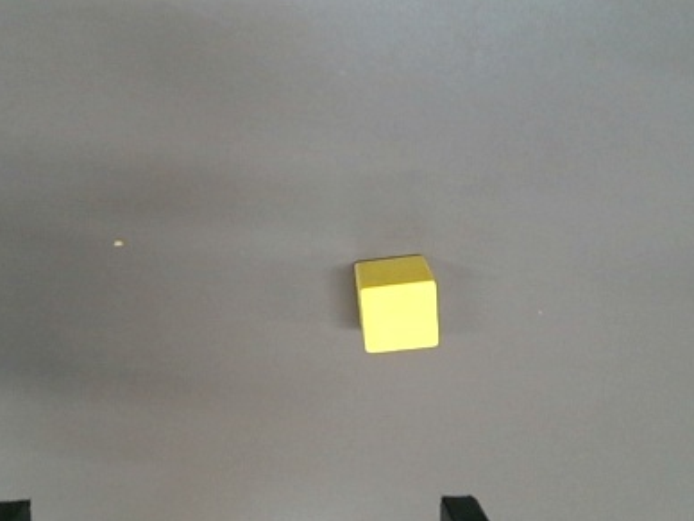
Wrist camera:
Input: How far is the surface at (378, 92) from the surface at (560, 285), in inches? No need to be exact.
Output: 8
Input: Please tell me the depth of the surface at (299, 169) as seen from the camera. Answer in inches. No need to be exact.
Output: 18
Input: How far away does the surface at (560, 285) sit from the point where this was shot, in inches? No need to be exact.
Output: 20
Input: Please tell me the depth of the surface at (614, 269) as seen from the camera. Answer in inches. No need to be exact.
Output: 20
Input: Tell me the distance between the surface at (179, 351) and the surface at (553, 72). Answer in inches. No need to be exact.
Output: 13
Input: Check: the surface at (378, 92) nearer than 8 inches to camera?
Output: No
